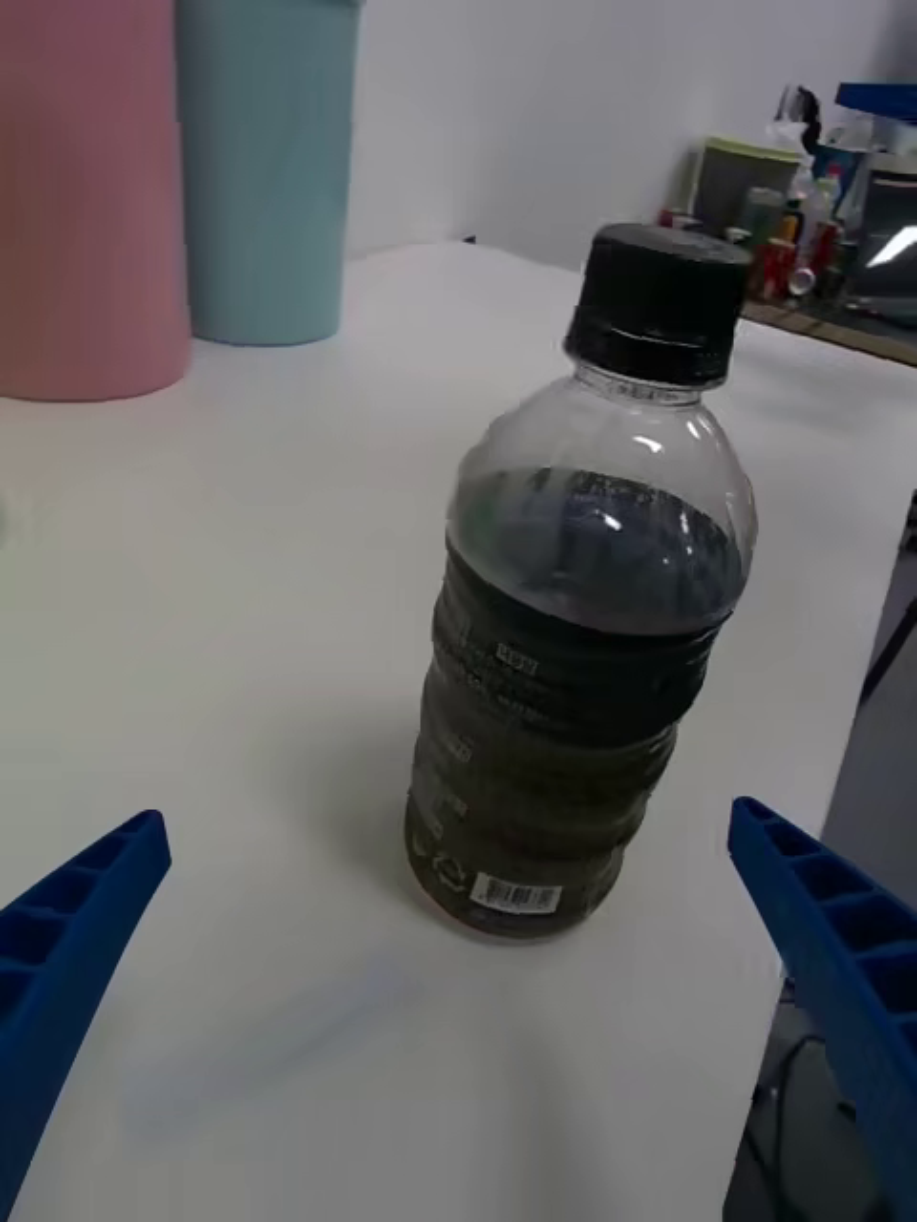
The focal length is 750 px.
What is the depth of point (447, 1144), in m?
0.177
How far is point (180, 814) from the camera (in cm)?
23.6
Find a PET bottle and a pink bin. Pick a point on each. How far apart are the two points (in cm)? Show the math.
PET bottle: at (574, 631), depth: about 15.1 cm
Pink bin: at (86, 191), depth: about 40.0 cm
Difference in the image plane: about 32.0 cm
Depth difference = 40.0 - 15.1 = 24.9 cm
Straight-line distance = sqrt(difference in the image plane^2 + depth difference^2) = sqrt(32.0^2 + 24.9^2) = 40.5 cm
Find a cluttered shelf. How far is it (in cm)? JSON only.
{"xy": [803, 212], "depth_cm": 161.1}
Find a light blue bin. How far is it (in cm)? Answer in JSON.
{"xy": [264, 172], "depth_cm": 50.1}
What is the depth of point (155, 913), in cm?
21.0
